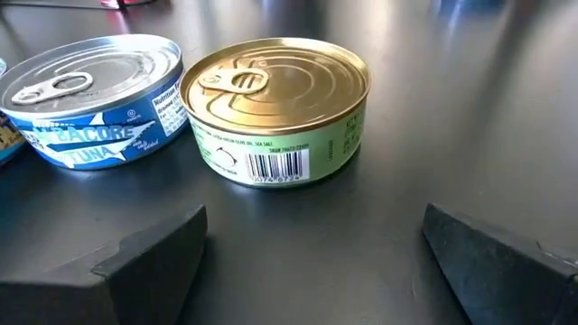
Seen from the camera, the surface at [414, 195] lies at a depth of 12.3 centimetres.
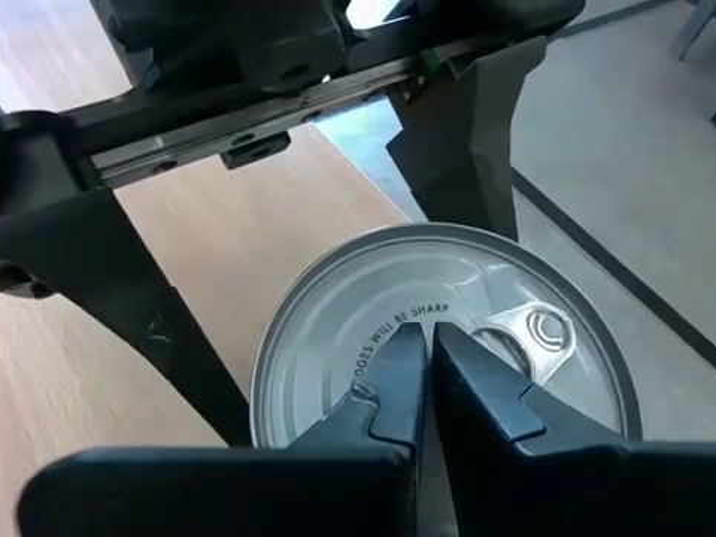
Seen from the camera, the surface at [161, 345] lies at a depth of 10.2 centimetres.
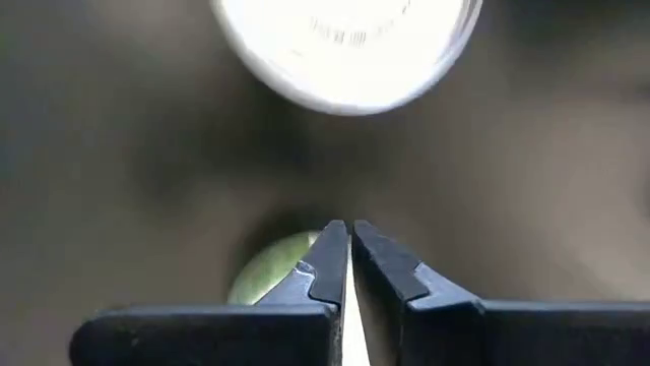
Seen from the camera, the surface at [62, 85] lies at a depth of 11.9 centimetres.
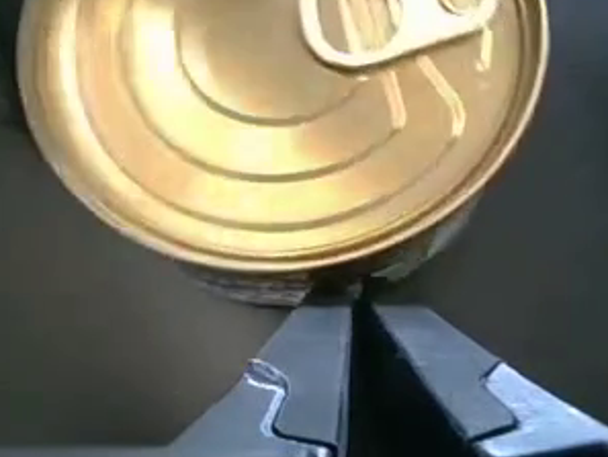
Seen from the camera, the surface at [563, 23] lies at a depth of 14.6 centimetres.
